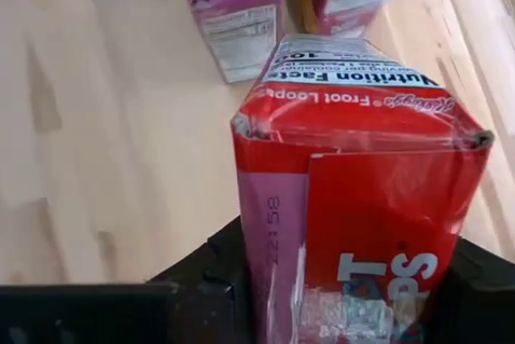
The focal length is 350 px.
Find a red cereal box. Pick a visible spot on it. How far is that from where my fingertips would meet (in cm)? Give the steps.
Where the fingertips would meet: pixel (324, 210), depth ≈ 10.9 cm
Red cereal box: pixel (363, 146), depth ≈ 5.5 cm
Ahead = object depth - fingertip depth = 5.5 - 10.9 = -5.4 cm
Right of the fingertips ≈ 0.1 cm
Down from the fingertips ≈ -1.9 cm
Distance = √(ahead² + right² + down²) = √((-5.4)² + 0.1² + (-1.9)²) = 5.7 cm
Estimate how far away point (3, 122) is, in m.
0.396
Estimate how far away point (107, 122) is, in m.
0.401
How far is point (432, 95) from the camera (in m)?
0.064
